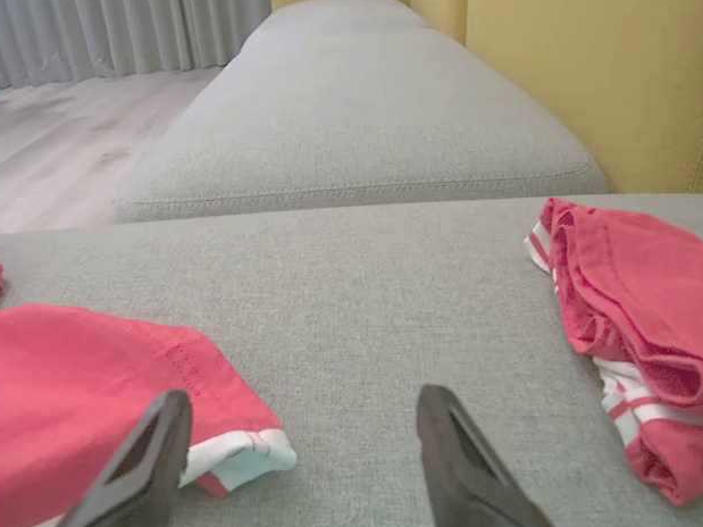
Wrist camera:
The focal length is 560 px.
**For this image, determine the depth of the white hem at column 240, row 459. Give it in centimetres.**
19 cm.

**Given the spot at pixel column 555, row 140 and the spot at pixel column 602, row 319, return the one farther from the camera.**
The spot at pixel column 555, row 140.

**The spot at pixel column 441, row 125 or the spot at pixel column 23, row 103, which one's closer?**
The spot at pixel column 441, row 125.

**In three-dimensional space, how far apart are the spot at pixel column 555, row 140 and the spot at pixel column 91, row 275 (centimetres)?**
52 cm.

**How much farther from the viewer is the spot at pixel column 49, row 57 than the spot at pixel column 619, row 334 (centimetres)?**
339 cm.

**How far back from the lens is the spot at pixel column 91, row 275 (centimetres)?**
33 cm.

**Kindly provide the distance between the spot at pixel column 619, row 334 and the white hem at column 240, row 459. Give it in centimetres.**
15 cm.

